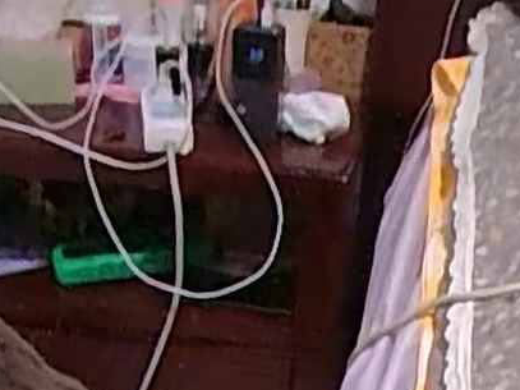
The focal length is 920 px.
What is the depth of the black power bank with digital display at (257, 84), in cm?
108.5
